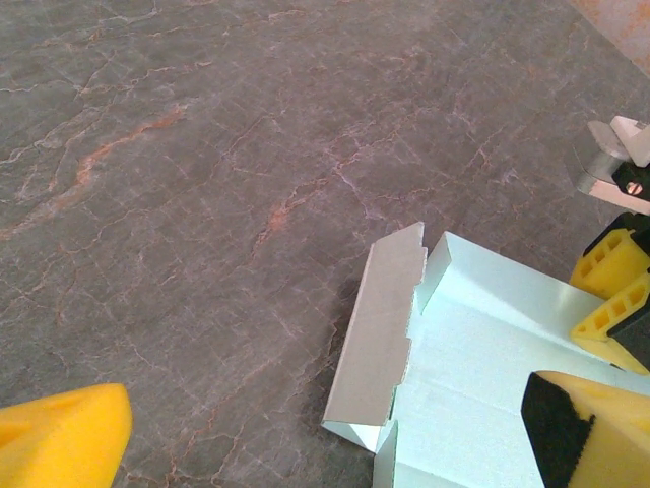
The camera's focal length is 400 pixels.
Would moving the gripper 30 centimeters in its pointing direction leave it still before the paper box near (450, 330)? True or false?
False
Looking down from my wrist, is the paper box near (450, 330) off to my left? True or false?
False
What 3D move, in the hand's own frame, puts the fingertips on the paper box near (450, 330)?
Right: 7.6 centimeters, then down: 8.0 centimeters, then forward: 12.7 centimeters
